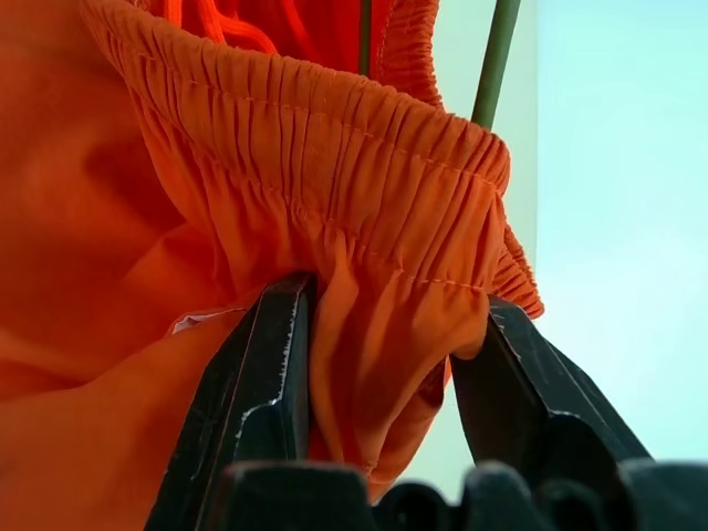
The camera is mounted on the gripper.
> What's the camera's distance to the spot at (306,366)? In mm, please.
78
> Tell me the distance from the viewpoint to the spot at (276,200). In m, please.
0.086
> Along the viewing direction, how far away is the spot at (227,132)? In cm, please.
8.3
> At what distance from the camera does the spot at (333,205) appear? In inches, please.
3.1
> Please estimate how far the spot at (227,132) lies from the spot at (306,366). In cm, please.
4.6
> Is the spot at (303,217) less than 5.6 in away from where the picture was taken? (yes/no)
yes
